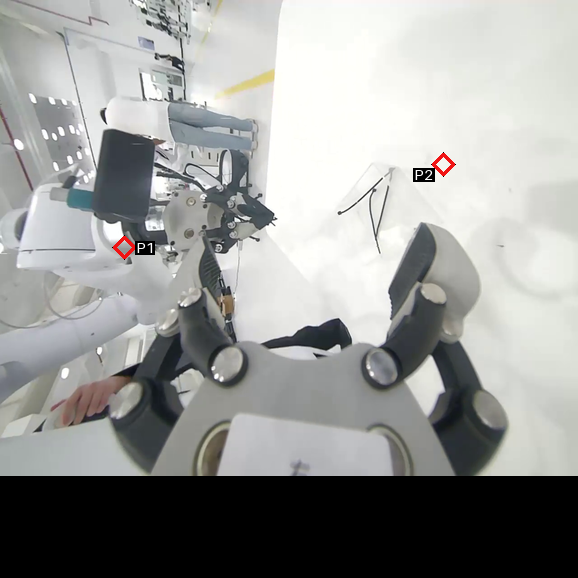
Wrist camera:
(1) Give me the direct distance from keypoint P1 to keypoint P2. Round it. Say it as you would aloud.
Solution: thirty-six centimetres
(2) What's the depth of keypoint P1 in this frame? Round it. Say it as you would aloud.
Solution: twenty-three centimetres
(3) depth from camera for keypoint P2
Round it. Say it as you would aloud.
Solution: twenty centimetres
